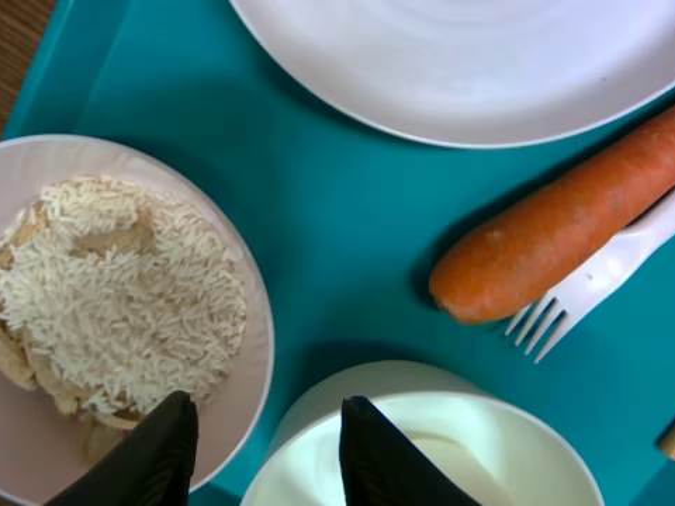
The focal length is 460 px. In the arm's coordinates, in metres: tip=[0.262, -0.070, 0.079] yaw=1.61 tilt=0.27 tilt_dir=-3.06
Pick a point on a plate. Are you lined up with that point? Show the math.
Plate: at (460, 72)
Going straight down, the gripper lands at: (268, 347)
Gap right in the image: about 0.064 m
Gap up in the image: about 0.085 m
Image right, in the arm's axes = (cos(yaw), sin(yaw)) = (cos(1.61), sin(1.61)) = (-0.039, 0.999)
Image up, in the arm's axes = (-sin(yaw), cos(yaw)) = (-0.999, -0.039)
Move = gap right * image right + gap up * image up = 0.064 * (-0.039, 0.999) + 0.085 * (-0.999, -0.039) = (-0.087, 0.061) m
Goal = tip + move = (0.262, -0.070) + (-0.087, 0.061) = (0.175, -0.009) m
Length of the move = sqrt((-0.087)^2 + 0.061^2) = 0.106 m
Lined up (within 0.02 m)? 0.106 >= 0.02, so no
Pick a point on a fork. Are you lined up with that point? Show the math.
Fork: at (595, 280)
Going straight down, the gripper lands at: (268, 347)
Gap right in the image: about 0.118 m
Gap up in the image: about 0.013 m
Image right, in the arm's axes = (cos(yaw), sin(yaw)) = (cos(1.61), sin(1.61)) = (-0.039, 0.999)
Image up, in the arm's axes = (-sin(yaw), cos(yaw)) = (-0.999, -0.039)
Move = gap right * image right + gap up * image up = 0.118 * (-0.039, 0.999) + 0.013 * (-0.999, -0.039) = (-0.018, 0.117) m
Goal = tip + move = (0.262, -0.070) + (-0.018, 0.117) = (0.244, 0.047) m
Length of the move = sqrt((-0.018)^2 + 0.117^2) = 0.118 m
Lined up (within 0.02 m)? 0.118 >= 0.02, so no
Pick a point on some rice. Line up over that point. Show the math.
Rice: at (125, 309)
Going straight down, the gripper lands at: (268, 347)
Gap right in the image: about -0.049 m
Gap up in the image: about 0.003 m
Image right, in the arm's axes = (cos(yaw), sin(yaw)) = (cos(1.61), sin(1.61)) = (-0.039, 0.999)
Image up, in the arm's axes = (-sin(yaw), cos(yaw)) = (-0.999, -0.039)
Move = gap right * image right + gap up * image up = -0.049 * (-0.039, 0.999) + 0.003 * (-0.999, -0.039) = (-0.001, -0.049) m
Goal = tip + move = (0.262, -0.070) + (-0.001, -0.049) = (0.261, -0.119) m
Length of the move = sqrt((-0.001)^2 + (-0.049)^2) = 0.049 m
Lined up to begin with (within 0.02 m)? 0.049 >= 0.02, so no
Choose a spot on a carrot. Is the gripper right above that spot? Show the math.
Carrot: at (516, 255)
Going straight down, the gripper lands at: (268, 347)
Gap right in the image: about 0.079 m
Gap up in the image: about 0.025 m
Image right, in the arm's axes = (cos(yaw), sin(yaw)) = (cos(1.61), sin(1.61)) = (-0.039, 0.999)
Image up, in the arm's axes = (-sin(yaw), cos(yaw)) = (-0.999, -0.039)
Move = gap right * image right + gap up * image up = 0.079 * (-0.039, 0.999) + 0.025 * (-0.999, -0.039) = (-0.028, 0.078) m
Goal = tip + move = (0.262, -0.070) + (-0.028, 0.078) = (0.234, 0.008) m
Length of the move = sqrt((-0.028)^2 + 0.078^2) = 0.083 m
Lined up (within 0.02 m)? 0.083 >= 0.02, so no
